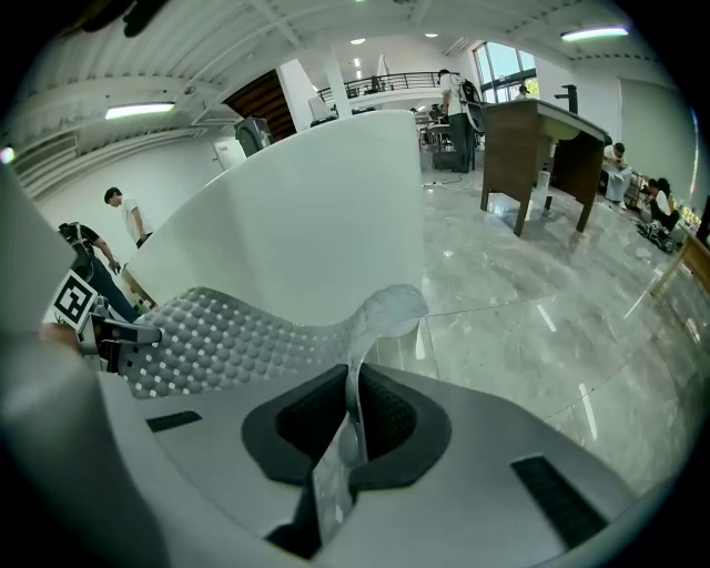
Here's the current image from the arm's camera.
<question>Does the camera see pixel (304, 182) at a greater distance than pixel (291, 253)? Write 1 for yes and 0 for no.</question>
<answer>0</answer>
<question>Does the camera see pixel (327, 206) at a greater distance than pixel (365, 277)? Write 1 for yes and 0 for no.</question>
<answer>0</answer>
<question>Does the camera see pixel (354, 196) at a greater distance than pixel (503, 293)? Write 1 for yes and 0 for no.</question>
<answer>0</answer>
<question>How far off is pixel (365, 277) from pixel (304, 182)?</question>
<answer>Best guess: 23.2 centimeters.</answer>
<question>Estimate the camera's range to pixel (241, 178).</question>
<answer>Depth: 23.6 centimeters.</answer>
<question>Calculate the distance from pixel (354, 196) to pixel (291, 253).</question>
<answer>About 17.8 centimeters.</answer>
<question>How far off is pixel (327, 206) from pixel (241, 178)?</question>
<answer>~16.6 centimeters</answer>
